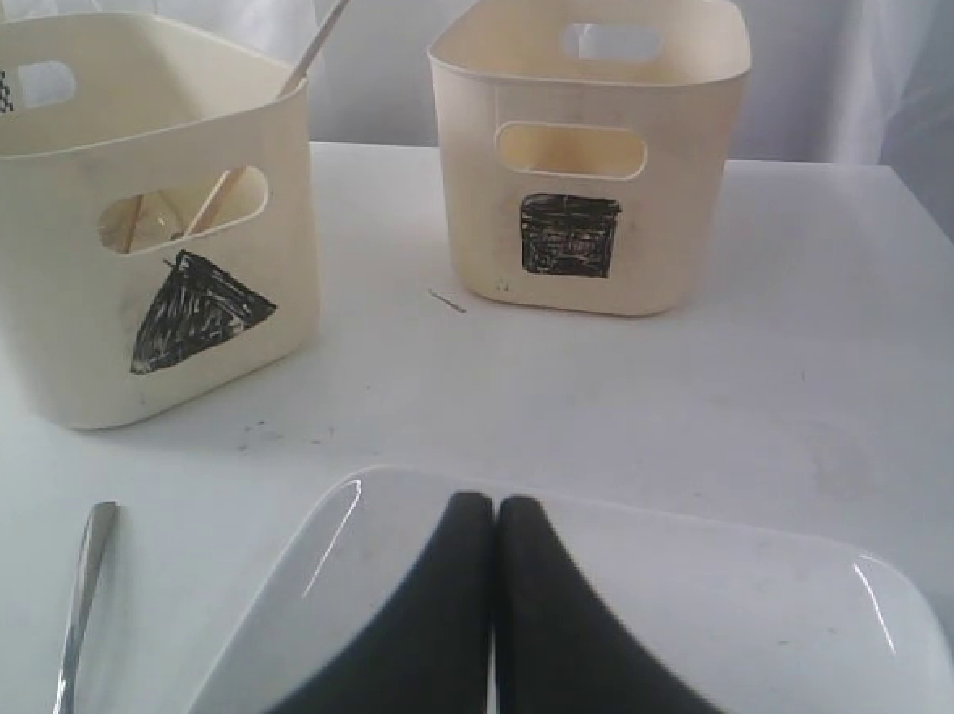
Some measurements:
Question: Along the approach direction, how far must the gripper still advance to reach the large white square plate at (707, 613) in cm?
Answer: Approx. 16 centimetres

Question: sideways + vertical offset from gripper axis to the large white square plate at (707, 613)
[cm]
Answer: Right: 9 centimetres and down: 14 centimetres

